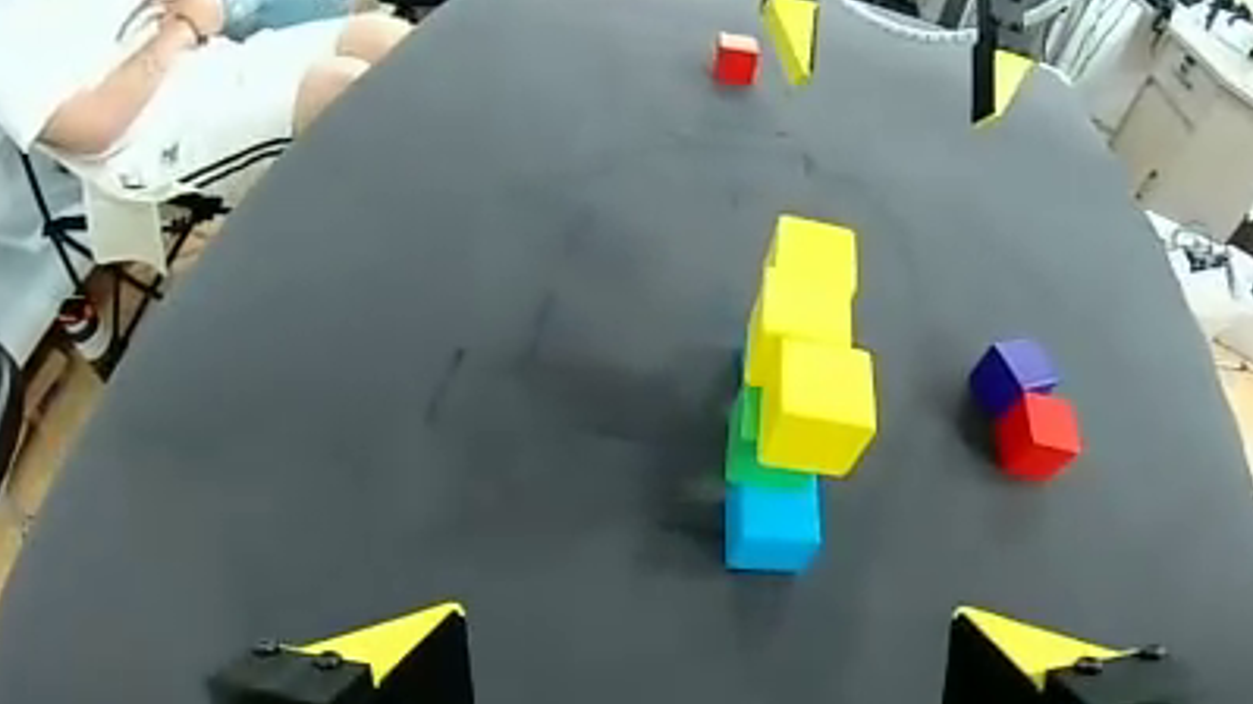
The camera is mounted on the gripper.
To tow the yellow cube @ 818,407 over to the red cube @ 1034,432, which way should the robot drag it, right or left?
Right
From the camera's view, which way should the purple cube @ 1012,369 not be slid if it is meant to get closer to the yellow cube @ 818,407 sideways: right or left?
Right
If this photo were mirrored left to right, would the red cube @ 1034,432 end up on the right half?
No
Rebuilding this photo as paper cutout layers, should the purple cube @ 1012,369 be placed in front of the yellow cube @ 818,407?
No
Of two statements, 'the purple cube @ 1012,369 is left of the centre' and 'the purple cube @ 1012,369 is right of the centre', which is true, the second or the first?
The second
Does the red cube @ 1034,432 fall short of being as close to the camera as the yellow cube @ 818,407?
Yes
